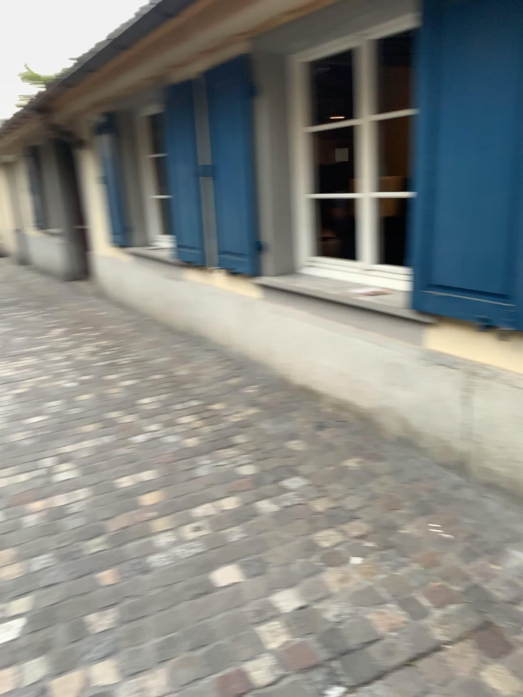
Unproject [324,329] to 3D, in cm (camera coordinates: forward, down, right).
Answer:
(309, -9, 33)

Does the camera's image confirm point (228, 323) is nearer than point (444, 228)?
No

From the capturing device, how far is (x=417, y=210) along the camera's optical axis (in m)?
2.34

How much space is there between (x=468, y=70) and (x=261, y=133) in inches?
61.0

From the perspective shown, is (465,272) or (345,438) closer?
(465,272)

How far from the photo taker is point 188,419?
3.24 m

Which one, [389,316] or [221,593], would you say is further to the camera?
[389,316]

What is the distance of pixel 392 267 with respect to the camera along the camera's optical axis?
2984 millimetres

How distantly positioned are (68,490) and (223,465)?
700 mm

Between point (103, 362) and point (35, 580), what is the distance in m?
2.47

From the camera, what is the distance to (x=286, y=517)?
229 centimetres

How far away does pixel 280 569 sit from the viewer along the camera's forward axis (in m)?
2.00

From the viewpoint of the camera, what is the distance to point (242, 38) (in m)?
3.23

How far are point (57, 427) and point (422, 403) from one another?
6.54ft

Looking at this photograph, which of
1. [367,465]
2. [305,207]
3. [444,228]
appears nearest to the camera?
[444,228]

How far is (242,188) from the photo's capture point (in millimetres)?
3570

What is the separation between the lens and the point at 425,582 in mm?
1909

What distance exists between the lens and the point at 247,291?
3.70 m

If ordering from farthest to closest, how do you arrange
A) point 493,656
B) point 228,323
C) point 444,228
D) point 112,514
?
1. point 228,323
2. point 112,514
3. point 444,228
4. point 493,656

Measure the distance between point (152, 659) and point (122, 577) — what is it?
0.40 metres

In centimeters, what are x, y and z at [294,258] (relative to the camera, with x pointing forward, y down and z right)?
(357, -54, 19)

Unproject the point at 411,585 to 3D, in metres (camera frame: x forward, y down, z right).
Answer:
(1.90, 0.78, 0.49)

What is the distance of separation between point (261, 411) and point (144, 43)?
2394mm
